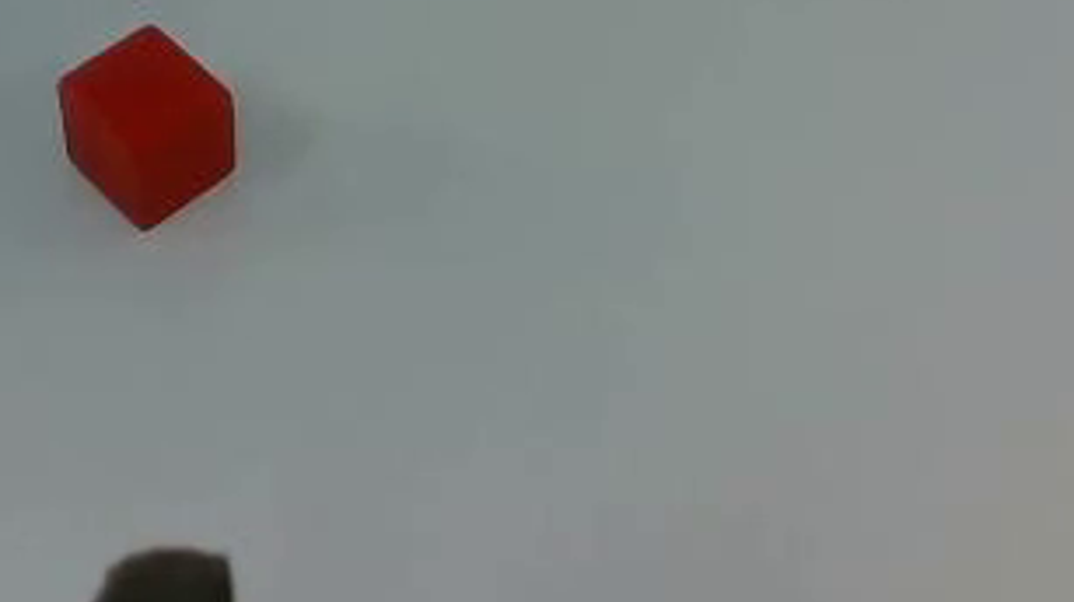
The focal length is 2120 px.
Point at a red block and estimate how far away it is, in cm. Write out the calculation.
Pixel: (145, 110)
Opposite edges: (89, 63), (210, 184)
Apparent span = √((210 − 89)² + (184 − 63)²) = 171 px
Physical span ≈ 4.0 cm
Depth = focal length × physical span ÷ apparent span = 2120 × 4.0 ÷ 171 = 49.6 cm
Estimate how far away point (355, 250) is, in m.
0.48
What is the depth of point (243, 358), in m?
0.46
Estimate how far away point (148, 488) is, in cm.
44.4
